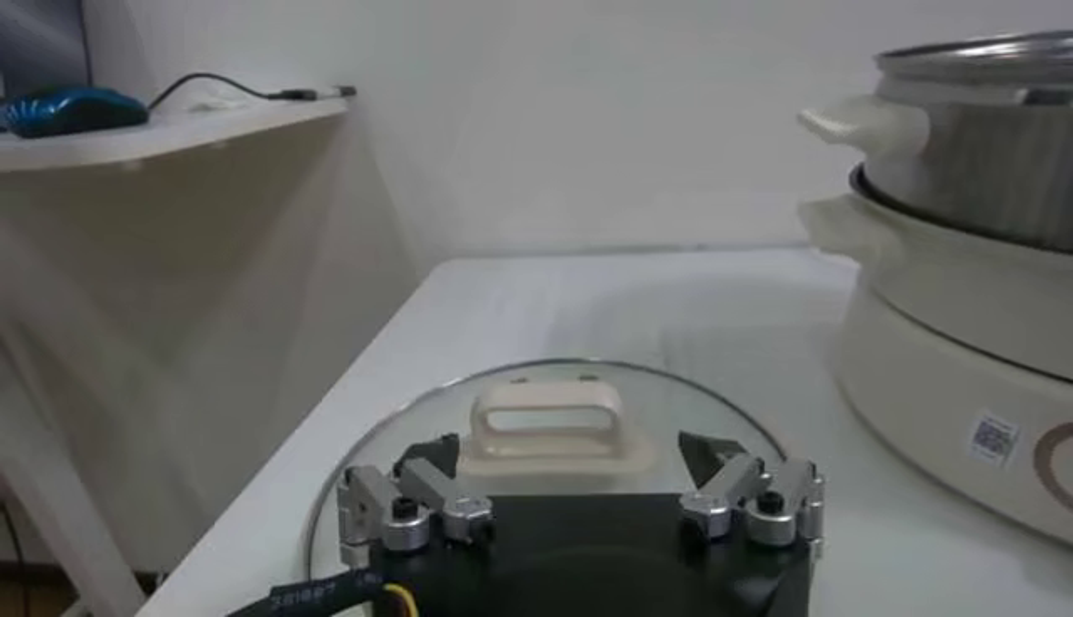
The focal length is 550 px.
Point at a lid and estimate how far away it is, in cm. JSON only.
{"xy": [567, 425], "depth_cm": 32.2}
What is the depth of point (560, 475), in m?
0.312
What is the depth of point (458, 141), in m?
0.668
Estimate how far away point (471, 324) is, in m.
0.546
